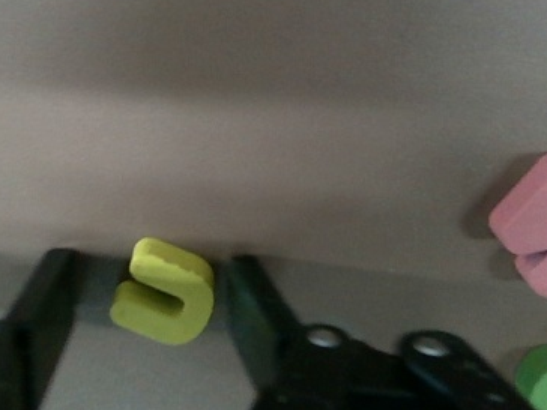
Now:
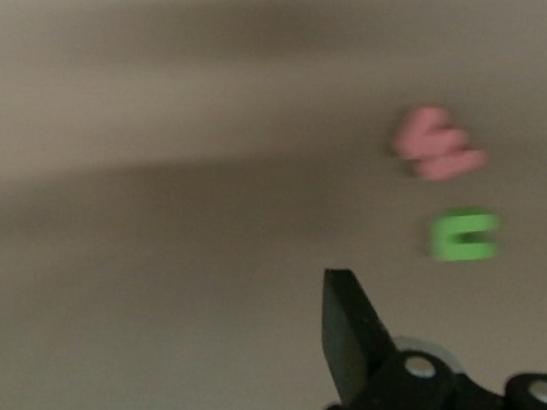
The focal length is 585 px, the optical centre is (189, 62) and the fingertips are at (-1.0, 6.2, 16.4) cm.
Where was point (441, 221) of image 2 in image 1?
[541, 371]
